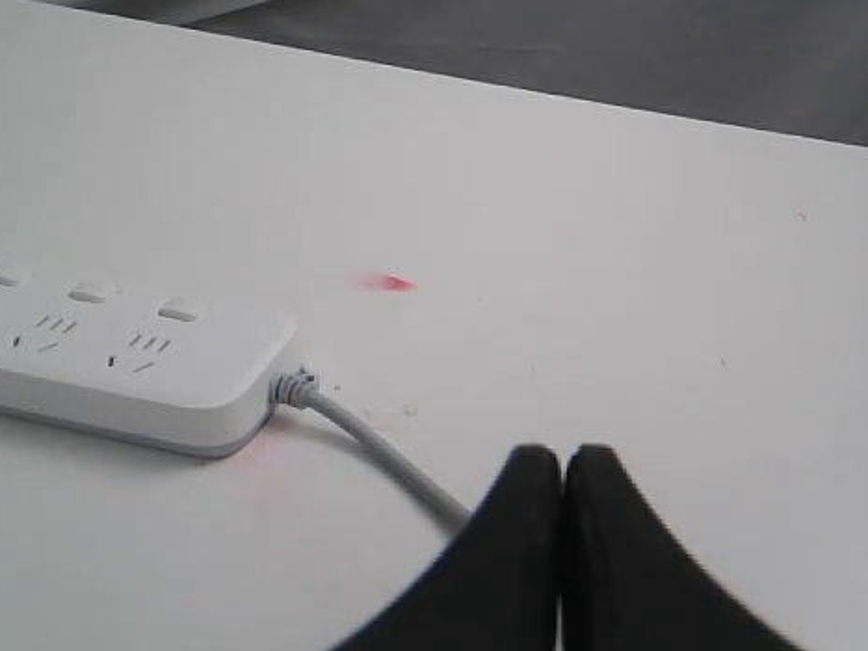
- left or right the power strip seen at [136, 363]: left
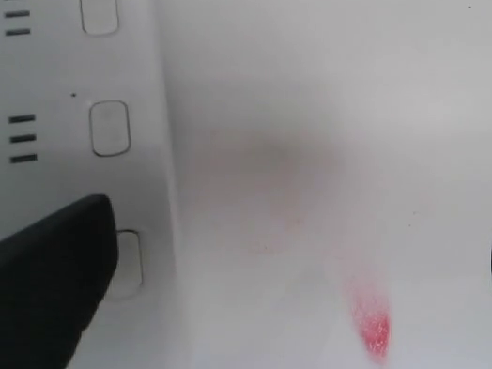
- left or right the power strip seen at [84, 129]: left
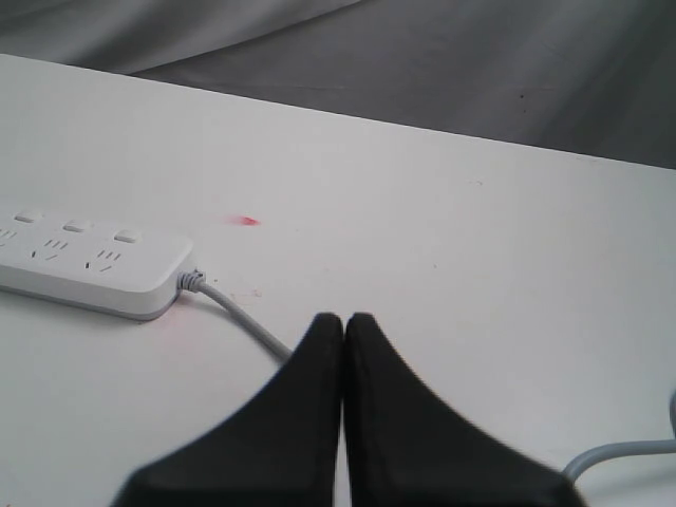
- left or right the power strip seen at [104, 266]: left
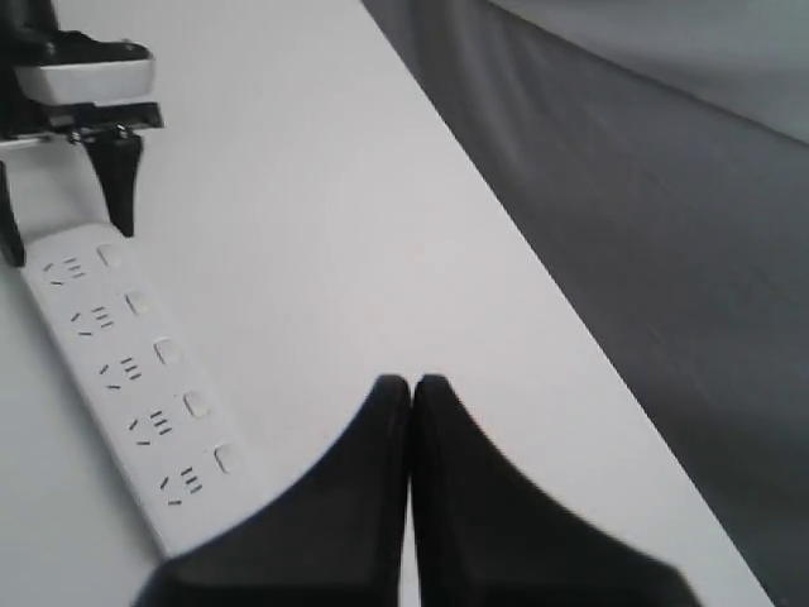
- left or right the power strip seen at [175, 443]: left
